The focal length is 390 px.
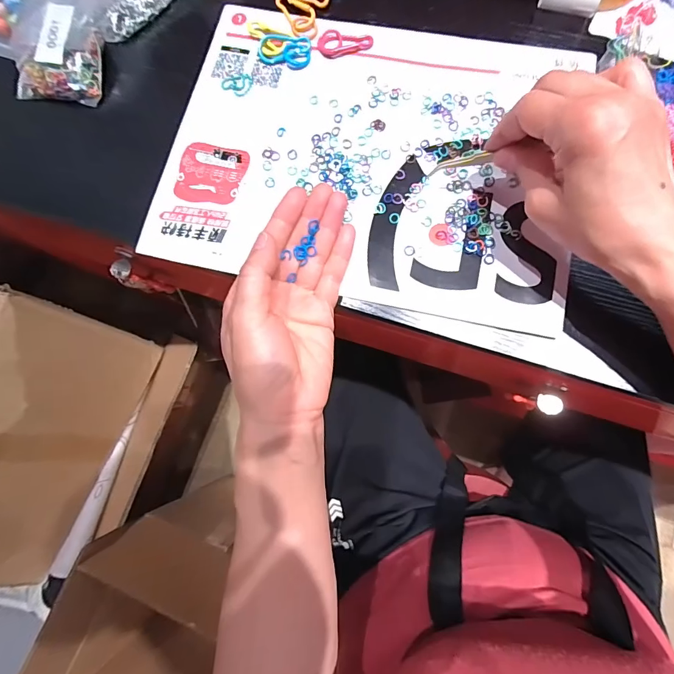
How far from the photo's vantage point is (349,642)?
1.287 ft

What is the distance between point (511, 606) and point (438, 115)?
42.2 cm

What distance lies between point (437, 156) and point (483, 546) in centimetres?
37.1

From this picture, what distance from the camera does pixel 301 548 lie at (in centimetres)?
27.2

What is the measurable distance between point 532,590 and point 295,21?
1.776 feet

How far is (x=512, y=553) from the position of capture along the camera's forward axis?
0.370m

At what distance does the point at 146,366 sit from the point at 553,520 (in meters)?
0.734

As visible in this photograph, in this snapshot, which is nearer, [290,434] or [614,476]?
[290,434]

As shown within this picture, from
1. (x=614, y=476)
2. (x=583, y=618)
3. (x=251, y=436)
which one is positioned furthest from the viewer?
(x=614, y=476)

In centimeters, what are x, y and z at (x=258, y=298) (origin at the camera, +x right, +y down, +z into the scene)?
(-4.5, -2.4, 24.0)

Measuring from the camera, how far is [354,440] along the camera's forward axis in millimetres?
519

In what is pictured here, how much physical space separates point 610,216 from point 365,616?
1.377ft

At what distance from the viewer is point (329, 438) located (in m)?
0.537

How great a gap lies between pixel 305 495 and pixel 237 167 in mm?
256

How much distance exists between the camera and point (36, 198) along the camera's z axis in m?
0.349

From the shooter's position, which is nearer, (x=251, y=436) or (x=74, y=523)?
(x=251, y=436)

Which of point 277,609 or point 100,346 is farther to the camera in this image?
point 100,346

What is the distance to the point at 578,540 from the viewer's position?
40.8cm

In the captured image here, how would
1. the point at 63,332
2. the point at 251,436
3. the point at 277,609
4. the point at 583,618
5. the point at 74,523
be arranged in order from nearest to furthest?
the point at 251,436 → the point at 277,609 → the point at 583,618 → the point at 63,332 → the point at 74,523

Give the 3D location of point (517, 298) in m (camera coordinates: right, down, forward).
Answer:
(0.134, -0.029, 0.269)

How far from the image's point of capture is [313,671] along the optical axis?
0.915 feet

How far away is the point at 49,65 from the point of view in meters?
0.329

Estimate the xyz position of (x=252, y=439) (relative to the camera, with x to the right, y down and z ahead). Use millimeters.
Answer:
(-49, 61, 247)
